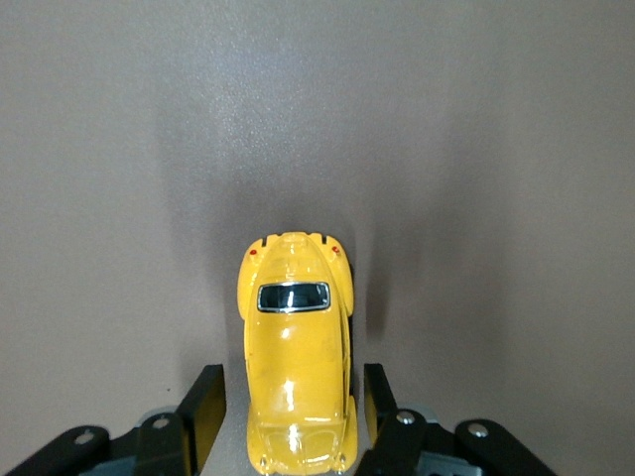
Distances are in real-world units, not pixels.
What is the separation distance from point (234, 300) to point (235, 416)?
0.189 feet

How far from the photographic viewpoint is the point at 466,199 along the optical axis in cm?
17.1

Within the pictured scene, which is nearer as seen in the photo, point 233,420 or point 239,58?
point 239,58

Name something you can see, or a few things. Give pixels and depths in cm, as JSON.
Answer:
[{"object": "car", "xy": [298, 369], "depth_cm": 14.7}]

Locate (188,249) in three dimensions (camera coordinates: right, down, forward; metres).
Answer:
(-0.059, 0.004, 0.172)

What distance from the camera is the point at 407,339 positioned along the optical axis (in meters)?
0.180

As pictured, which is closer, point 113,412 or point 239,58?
point 239,58

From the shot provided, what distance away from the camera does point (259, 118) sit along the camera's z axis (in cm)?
16.5

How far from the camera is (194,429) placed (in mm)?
120

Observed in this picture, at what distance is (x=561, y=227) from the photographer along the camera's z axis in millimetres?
174

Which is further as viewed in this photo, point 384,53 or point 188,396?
point 384,53

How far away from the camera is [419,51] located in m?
0.162

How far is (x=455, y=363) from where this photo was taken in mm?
182

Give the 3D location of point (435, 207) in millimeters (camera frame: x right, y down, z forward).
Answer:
(51, -14, 171)

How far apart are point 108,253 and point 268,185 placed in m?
0.078

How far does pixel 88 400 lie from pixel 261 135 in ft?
0.487

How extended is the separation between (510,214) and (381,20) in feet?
0.333

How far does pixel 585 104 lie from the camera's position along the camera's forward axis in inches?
6.56
